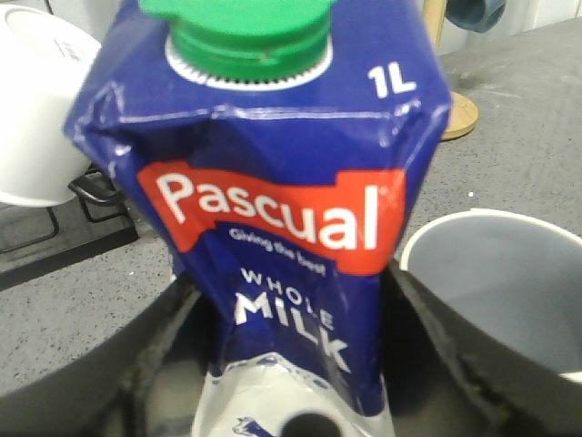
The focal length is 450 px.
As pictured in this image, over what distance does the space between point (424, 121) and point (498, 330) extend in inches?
7.06

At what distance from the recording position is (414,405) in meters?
0.09

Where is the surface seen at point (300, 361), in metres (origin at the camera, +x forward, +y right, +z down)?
(0.122, 0.002, 0.044)

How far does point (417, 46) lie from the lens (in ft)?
0.28

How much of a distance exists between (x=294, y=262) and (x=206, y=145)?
1.26 inches

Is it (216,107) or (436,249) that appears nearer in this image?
(216,107)

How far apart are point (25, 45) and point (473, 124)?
0.39 metres

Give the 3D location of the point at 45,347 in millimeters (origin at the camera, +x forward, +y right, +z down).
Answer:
(260, -141, 84)

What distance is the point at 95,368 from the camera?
0.07 m

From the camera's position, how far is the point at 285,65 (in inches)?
3.24

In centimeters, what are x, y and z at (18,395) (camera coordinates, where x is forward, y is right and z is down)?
(6.1, -3.7, 2.6)

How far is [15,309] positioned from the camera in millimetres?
283

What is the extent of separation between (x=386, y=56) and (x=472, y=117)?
0.42 metres

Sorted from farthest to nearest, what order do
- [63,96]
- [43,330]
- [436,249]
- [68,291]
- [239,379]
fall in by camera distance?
[68,291] → [43,330] → [63,96] → [436,249] → [239,379]

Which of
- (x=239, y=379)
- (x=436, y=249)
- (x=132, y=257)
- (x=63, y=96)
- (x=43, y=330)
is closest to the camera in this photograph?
(x=239, y=379)

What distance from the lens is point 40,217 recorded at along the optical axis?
34.2 centimetres

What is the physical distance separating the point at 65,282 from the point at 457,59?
0.58 m

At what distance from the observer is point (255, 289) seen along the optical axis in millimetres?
108

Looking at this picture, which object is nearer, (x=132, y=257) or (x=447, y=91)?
(x=447, y=91)

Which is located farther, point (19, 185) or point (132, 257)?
point (132, 257)

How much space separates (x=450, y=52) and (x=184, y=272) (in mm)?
668

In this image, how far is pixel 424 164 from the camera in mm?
84

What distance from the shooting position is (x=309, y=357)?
0.388ft
